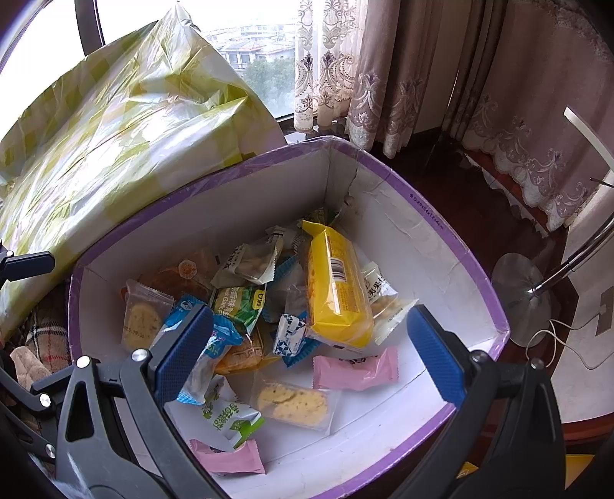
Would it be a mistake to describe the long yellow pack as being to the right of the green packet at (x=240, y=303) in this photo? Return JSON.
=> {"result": "no"}
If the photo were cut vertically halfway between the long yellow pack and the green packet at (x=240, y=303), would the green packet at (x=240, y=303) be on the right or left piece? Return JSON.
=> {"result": "left"}
